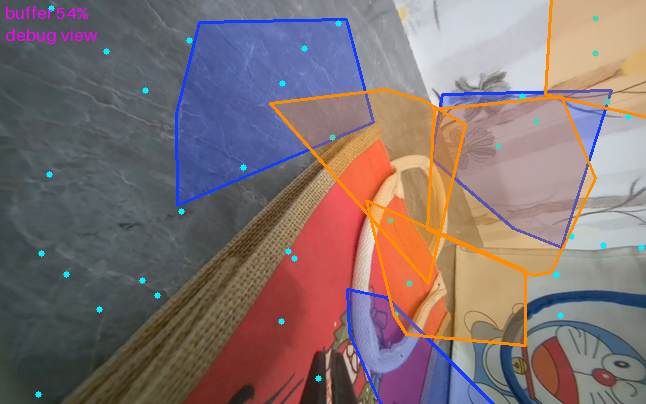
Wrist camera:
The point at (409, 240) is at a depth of 26 centimetres.
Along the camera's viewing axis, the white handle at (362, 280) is 17 centimetres out.
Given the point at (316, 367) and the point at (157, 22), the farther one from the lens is the point at (157, 22).
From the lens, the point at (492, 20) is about 35 centimetres away.
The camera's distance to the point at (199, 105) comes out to 12 centimetres.
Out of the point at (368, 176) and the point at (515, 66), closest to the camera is the point at (368, 176).
